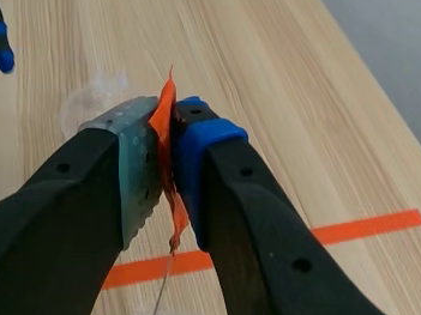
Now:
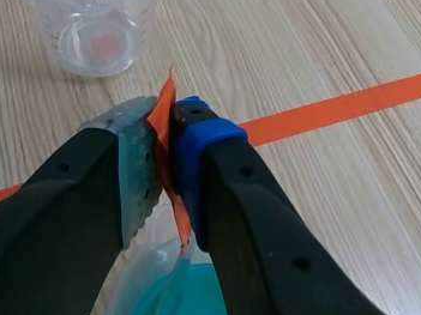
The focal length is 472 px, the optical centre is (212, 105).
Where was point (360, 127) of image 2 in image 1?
hidden
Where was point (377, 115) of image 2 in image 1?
hidden
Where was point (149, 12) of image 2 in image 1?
hidden
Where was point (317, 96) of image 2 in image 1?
hidden
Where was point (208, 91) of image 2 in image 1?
hidden
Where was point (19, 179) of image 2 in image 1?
hidden
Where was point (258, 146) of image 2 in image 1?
hidden
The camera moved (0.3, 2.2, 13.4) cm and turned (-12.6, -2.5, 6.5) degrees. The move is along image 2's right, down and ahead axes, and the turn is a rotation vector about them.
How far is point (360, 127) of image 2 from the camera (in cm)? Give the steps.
Match in image 1: hidden, so can't triangulate
Estimated depth: about 34.6 cm
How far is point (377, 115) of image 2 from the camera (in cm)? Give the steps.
Match in image 1: hidden, so can't triangulate
Estimated depth: about 35.2 cm
